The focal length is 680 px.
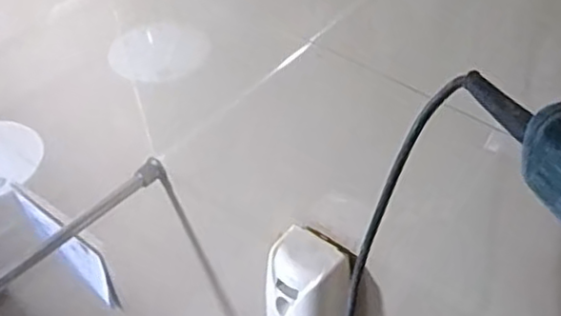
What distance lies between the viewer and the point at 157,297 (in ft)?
9.028

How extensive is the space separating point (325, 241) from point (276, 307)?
0.097 metres

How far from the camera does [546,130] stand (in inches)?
12.16

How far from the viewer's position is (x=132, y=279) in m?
2.738

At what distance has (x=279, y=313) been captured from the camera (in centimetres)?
76.9

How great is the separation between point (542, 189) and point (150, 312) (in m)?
2.608

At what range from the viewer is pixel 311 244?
0.746m

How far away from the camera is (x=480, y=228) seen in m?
1.422

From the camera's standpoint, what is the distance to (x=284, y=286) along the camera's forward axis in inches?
29.36

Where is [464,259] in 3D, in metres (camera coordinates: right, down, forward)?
(0.420, 0.231, 1.514)

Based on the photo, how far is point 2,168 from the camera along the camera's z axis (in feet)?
8.513

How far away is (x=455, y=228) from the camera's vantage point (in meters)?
1.488

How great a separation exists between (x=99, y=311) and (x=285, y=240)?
2261 millimetres

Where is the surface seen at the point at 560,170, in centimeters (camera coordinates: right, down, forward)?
(12.7, 0.6, 30.2)

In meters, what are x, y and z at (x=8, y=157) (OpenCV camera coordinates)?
(-1.027, 0.002, 2.615)
